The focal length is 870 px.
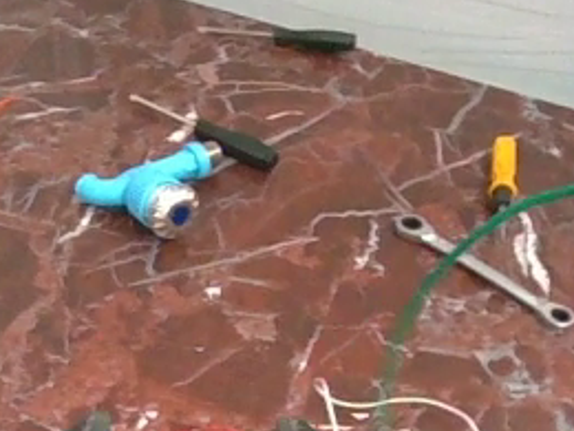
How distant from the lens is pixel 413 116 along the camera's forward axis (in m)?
0.745

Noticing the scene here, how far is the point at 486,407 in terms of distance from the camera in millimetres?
505

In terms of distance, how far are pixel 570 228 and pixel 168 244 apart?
11.38 inches

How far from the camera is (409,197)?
65.7cm

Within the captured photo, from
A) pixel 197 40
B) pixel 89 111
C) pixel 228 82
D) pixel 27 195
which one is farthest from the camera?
pixel 197 40

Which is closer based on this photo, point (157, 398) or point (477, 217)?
point (157, 398)

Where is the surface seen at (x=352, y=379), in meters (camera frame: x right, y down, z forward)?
(0.038, 0.097, 0.512)

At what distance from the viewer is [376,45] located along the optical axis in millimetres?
884

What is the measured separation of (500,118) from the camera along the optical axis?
0.754 m

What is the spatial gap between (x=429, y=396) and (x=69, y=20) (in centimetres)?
51.2

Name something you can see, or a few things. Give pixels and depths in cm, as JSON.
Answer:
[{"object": "wrench", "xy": [480, 264], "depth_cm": 59.9}, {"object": "black screwdriver", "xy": [292, 36], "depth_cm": 81.2}]

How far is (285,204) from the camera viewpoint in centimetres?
63.6

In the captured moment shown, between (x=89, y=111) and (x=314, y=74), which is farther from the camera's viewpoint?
(x=314, y=74)

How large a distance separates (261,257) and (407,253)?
3.98 inches

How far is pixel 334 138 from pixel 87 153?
196mm

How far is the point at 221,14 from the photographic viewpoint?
2.808 feet

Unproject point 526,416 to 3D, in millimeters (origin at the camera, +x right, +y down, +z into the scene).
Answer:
(138, 116, 504)

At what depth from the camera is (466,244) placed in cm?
61.7
